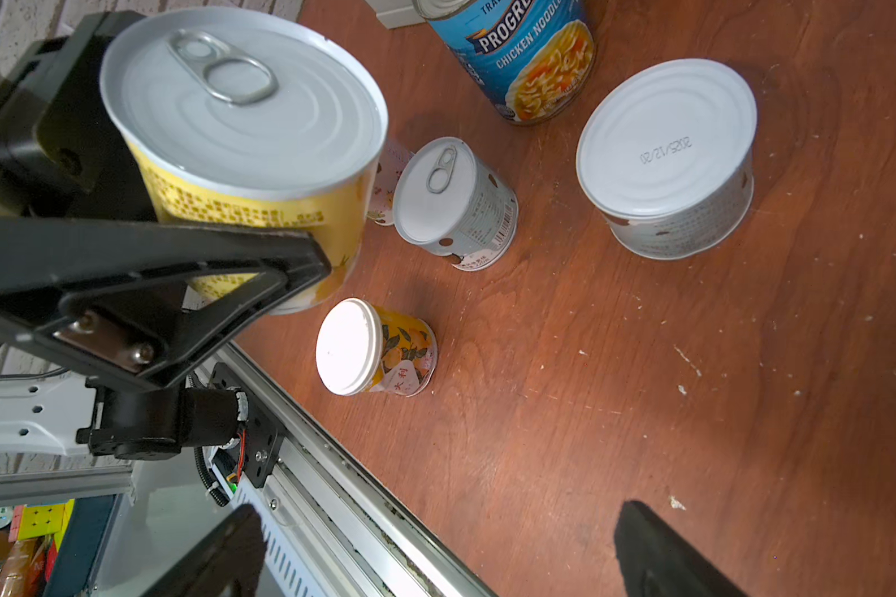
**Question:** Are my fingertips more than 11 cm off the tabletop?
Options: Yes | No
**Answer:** Yes

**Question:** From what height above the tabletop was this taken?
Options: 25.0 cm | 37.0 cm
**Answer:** 25.0 cm

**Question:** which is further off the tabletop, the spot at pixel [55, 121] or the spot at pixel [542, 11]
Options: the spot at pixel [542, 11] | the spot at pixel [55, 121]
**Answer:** the spot at pixel [55, 121]

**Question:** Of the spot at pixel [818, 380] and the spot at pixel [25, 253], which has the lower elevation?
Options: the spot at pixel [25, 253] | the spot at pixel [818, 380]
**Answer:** the spot at pixel [818, 380]

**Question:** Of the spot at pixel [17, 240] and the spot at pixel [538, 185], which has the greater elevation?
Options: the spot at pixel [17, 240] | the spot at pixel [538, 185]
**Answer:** the spot at pixel [17, 240]

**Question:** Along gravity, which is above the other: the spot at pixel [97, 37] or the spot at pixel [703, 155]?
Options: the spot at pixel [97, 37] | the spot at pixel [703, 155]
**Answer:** the spot at pixel [97, 37]

